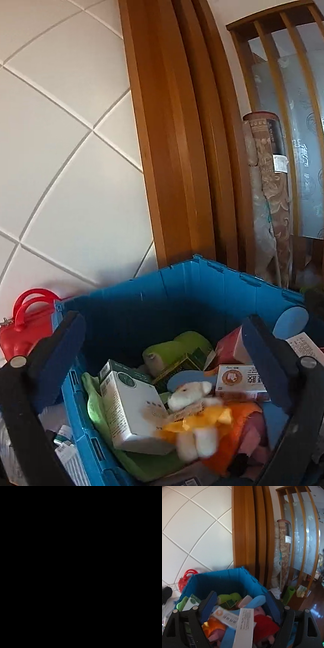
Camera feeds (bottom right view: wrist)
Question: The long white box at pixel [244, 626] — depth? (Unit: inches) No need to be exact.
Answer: 6 in.

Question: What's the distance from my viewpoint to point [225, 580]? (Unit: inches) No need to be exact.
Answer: 22 in.

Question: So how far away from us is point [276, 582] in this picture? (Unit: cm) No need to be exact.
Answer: 99 cm.

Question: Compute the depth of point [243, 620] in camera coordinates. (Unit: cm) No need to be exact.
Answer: 17 cm.

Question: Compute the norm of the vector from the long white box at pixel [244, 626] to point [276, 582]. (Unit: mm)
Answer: 970 mm.

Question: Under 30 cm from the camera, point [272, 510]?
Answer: No.

